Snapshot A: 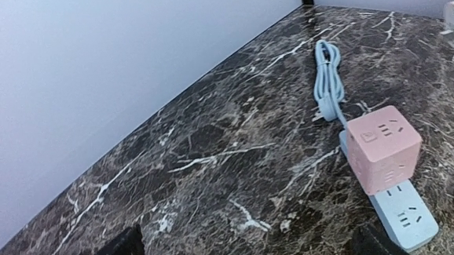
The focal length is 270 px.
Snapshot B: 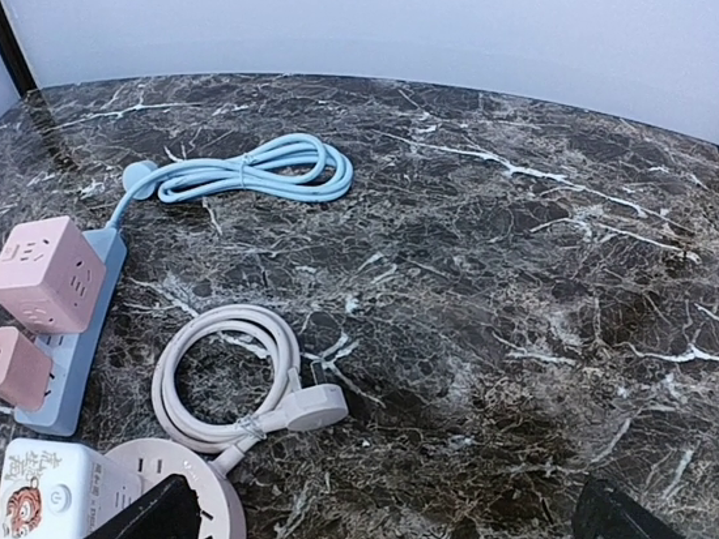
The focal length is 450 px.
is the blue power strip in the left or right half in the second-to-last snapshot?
right

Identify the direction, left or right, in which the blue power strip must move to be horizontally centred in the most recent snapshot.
right

